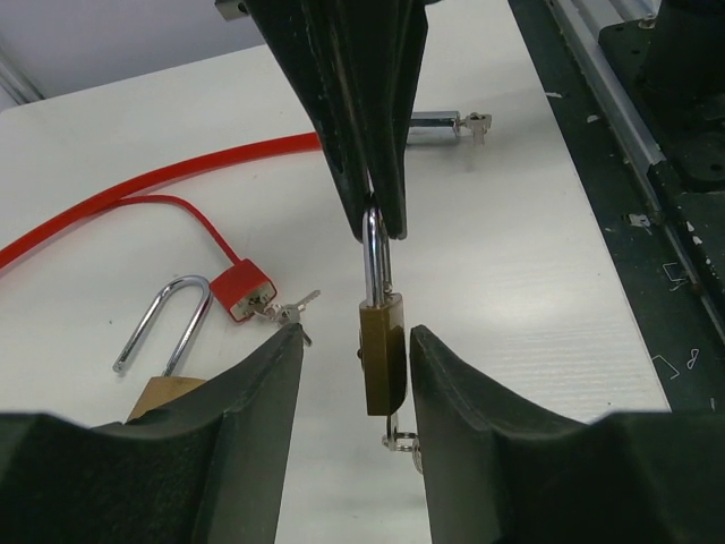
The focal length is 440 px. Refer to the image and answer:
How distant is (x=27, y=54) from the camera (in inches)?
24.25

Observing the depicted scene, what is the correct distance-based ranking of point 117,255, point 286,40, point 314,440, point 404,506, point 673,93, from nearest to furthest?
point 286,40, point 404,506, point 314,440, point 673,93, point 117,255

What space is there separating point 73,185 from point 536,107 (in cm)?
45.3

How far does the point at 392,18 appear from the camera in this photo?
0.101m

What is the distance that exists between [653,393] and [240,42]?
0.619 metres

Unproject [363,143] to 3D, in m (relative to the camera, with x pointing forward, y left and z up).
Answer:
(0.118, 0.001, 0.036)

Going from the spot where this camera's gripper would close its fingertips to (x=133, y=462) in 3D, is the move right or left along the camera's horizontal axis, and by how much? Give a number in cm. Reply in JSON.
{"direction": "left", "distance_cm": 2.1}

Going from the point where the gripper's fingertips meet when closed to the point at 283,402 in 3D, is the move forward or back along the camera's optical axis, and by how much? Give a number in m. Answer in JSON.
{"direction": "back", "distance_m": 0.036}

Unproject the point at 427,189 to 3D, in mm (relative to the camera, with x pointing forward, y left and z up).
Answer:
(320, -45, 65)

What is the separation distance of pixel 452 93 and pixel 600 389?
0.282 metres

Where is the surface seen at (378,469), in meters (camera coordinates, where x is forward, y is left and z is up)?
(0.212, -0.007, -0.092)

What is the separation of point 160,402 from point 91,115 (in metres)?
0.468

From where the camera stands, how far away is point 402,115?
0.140m

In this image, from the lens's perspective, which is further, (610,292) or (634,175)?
(634,175)

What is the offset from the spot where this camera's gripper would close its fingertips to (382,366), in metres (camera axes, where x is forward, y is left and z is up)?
(-0.026, -0.009, -0.006)

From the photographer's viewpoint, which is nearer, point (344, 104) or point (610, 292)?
point (344, 104)

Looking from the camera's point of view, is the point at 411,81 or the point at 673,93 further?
the point at 673,93

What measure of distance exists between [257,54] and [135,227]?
285 mm

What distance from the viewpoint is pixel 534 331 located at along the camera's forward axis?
23.6 cm

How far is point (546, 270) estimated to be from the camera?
0.257m

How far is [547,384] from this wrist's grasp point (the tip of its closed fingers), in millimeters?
121

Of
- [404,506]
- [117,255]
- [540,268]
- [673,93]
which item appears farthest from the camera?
[117,255]

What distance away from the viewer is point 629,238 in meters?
0.276

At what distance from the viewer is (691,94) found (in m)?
0.288

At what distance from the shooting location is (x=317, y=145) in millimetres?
379

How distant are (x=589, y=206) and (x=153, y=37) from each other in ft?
1.978

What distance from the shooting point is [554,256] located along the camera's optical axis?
0.261m
